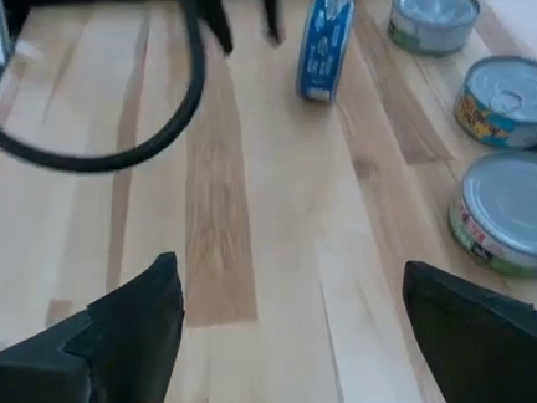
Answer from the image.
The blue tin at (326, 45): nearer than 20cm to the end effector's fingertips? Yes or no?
No.
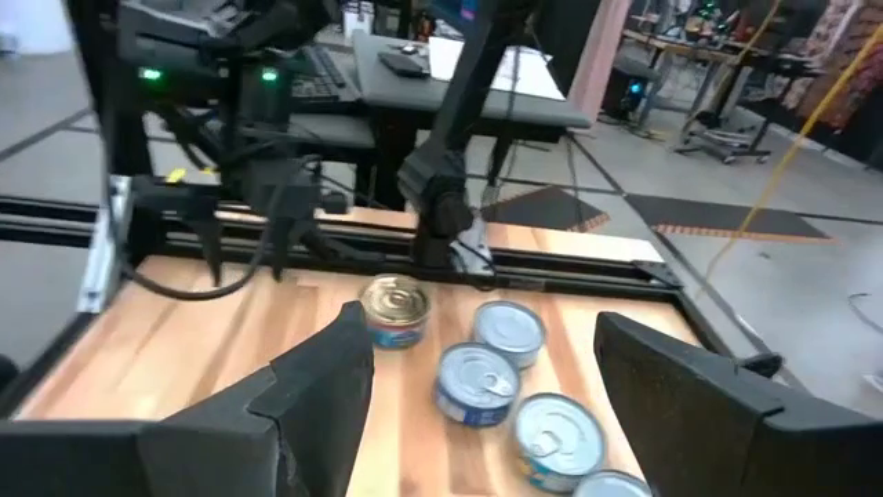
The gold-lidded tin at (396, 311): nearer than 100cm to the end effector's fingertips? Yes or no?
Yes.
